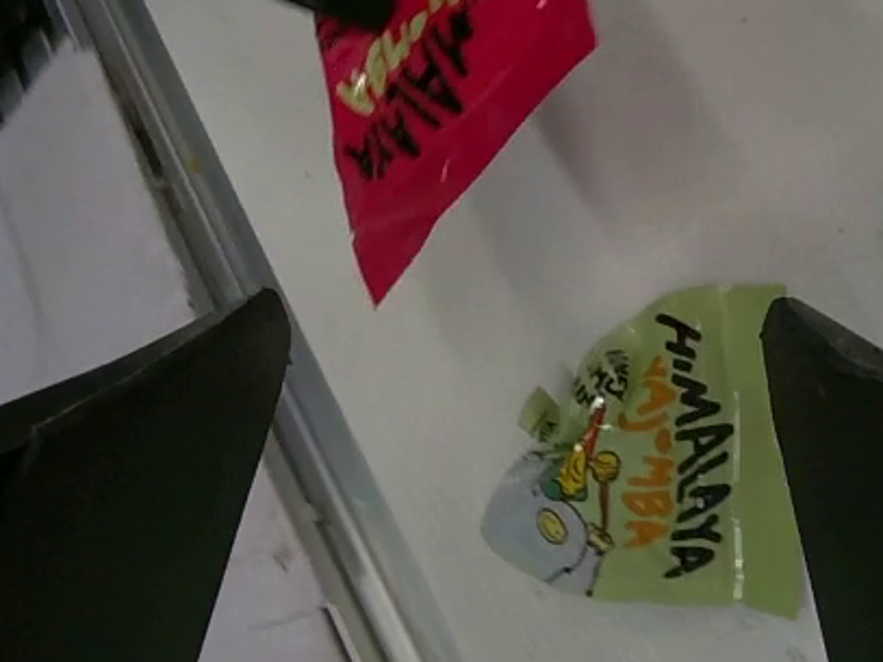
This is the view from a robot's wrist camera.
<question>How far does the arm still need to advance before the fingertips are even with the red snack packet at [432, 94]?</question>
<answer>Roughly 0.049 m.</answer>
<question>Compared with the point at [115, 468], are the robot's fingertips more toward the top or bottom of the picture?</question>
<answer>Top.</answer>
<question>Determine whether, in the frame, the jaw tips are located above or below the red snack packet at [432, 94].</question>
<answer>Below.</answer>
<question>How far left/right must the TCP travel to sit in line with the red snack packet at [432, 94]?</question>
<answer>0.020 m to the left.</answer>
